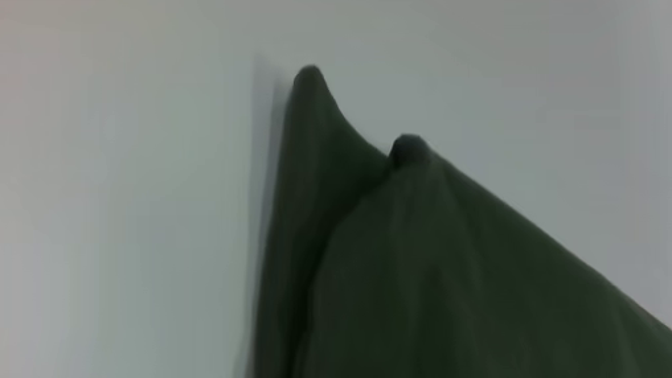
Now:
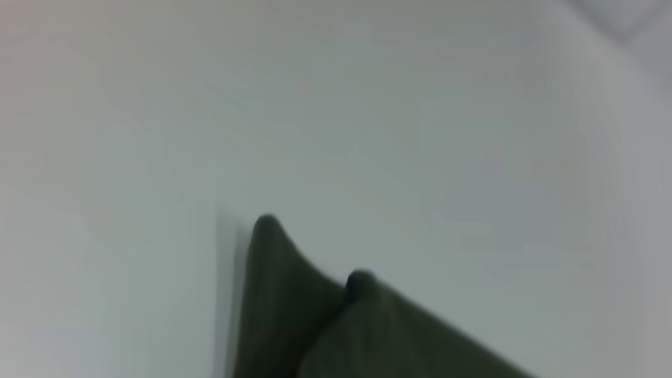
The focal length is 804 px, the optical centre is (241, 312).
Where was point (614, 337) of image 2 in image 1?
[643, 219]
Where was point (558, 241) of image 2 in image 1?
[589, 111]
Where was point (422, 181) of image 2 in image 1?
[443, 34]
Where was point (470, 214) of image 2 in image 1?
[495, 75]
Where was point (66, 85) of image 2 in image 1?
out of view
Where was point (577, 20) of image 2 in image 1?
out of view
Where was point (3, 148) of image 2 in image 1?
out of view
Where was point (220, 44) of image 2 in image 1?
out of view
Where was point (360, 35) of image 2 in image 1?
out of view
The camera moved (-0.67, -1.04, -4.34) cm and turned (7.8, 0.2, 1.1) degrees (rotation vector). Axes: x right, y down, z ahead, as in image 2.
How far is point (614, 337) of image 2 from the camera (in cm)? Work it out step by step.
In image 1: (643, 219)
Lens distortion: small
Corrected for the turn = (643, 219) rotated by (-7.8, -0.2, -1.1) degrees = (636, 321)
Shift in x = 636 − 614 = 22 px
Pixels from centre = 636 − 241 = 395 px
Depth = (focal length × move right − pixels from centre × move ahead) / shift = (804 × (-0.67) − 395 × (-4.34)) / 22 = (-538.68 − (-1714.3)) / 22 = 1175.62 / 22 = 53.4 cm
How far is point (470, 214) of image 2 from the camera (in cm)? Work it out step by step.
In image 1: (495, 75)
Lens distortion: small
Corrected for the turn = (495, 75) rotated by (-7.8, -0.2, -1.1) degrees = (481, 186)
Shift in y = 186 − 214 = -28 px
Pixels from centre = 186 − 312 = -126 px
Depth = (focal length × move down − pixels from centre × move ahead) / shift = (804 × (-1.04) − (-126) × (-4.34)) / (-28) = (-836.16 − 546.84) / (-28) = -1383 / (-28) = 49.4 cm
